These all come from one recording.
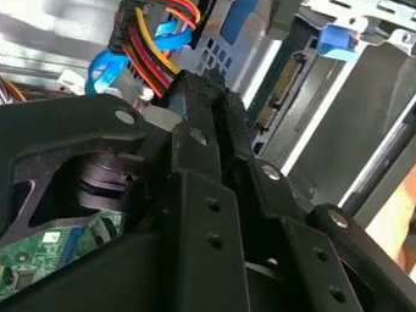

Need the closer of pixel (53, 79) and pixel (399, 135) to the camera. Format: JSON {"result": "pixel (399, 135)"}
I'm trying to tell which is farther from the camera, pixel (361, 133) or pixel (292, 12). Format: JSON {"result": "pixel (361, 133)"}
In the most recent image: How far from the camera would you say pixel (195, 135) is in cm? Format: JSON {"result_cm": 12.8}
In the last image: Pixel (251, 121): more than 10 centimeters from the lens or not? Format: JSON {"result": true}
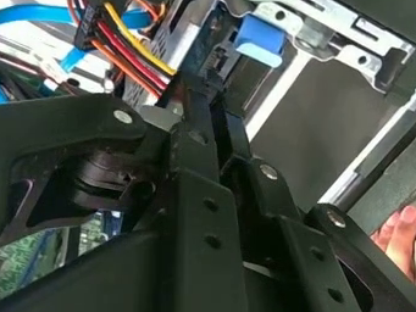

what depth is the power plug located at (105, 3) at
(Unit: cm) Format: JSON {"result_cm": 16.0}
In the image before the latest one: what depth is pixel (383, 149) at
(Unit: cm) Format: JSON {"result_cm": 24.9}
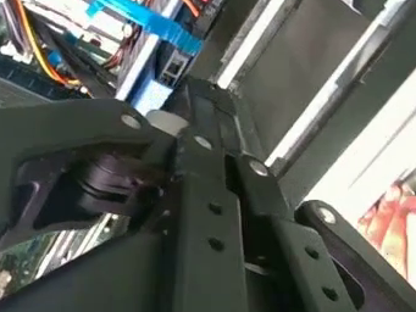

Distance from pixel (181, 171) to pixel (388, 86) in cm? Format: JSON {"result_cm": 14.5}
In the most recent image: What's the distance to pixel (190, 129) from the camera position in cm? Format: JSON {"result_cm": 13.1}
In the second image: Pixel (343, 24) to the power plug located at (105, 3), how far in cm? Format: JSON {"result_cm": 7.8}
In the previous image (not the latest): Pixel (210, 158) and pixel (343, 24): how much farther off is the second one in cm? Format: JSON {"result_cm": 3.5}
